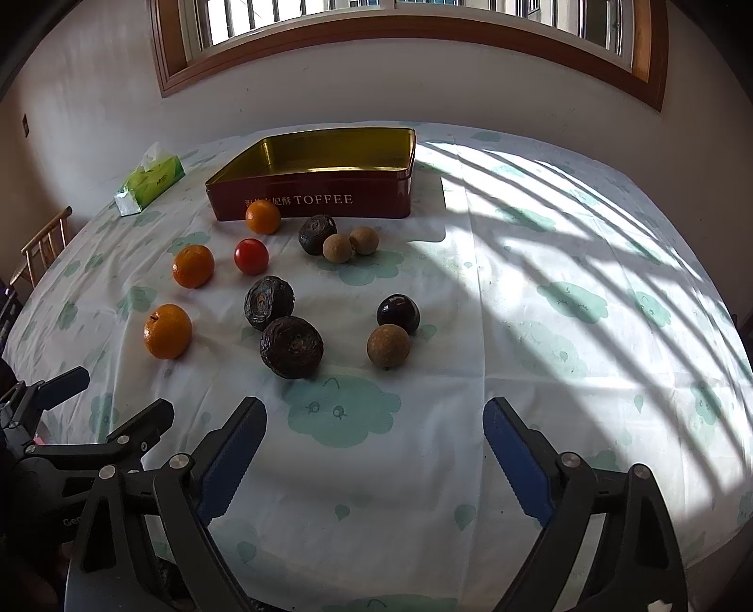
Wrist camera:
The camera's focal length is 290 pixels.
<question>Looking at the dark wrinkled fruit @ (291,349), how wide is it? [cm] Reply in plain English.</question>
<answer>The breadth of the dark wrinkled fruit @ (291,349) is about 3.7 cm.</answer>
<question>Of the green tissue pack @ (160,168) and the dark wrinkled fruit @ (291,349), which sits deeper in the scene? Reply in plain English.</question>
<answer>Ranking the green tissue pack @ (160,168) and the dark wrinkled fruit @ (291,349) by depth, the farther comes out as the green tissue pack.</answer>
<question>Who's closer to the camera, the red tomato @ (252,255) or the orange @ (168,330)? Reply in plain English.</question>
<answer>Checking the red tomato @ (252,255) against the orange @ (168,330), the one with less depth is the orange.</answer>
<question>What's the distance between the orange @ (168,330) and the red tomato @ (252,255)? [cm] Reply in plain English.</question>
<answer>Straight-line distance, the orange @ (168,330) to the red tomato @ (252,255): 9.1 cm.</answer>
